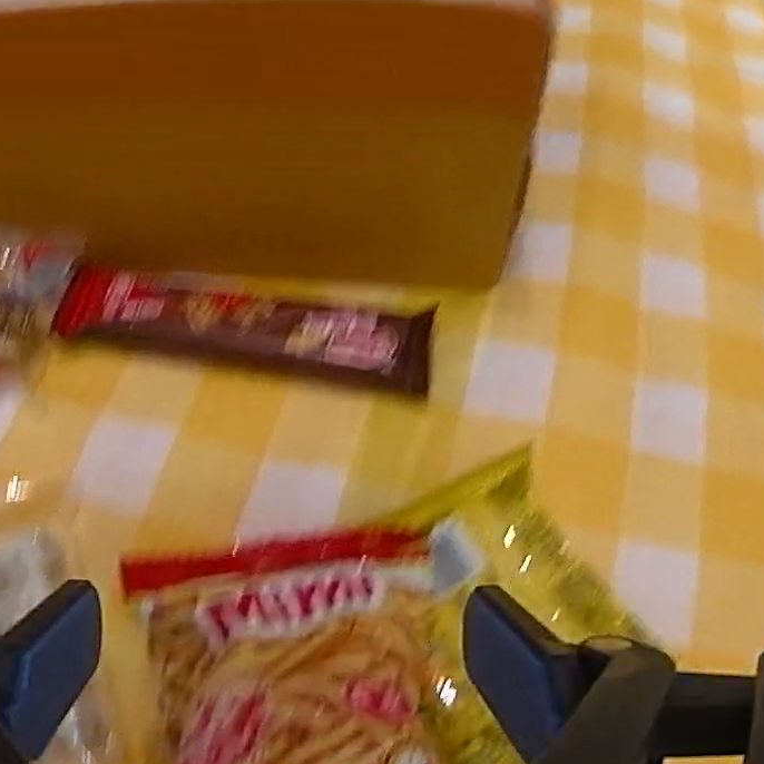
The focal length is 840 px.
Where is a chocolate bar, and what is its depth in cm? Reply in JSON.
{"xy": [108, 307], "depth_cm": 27.4}
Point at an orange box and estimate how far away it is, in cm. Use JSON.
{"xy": [188, 36], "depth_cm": 21.3}
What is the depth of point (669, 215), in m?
0.310
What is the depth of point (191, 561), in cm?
21.8
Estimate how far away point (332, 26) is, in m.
0.207
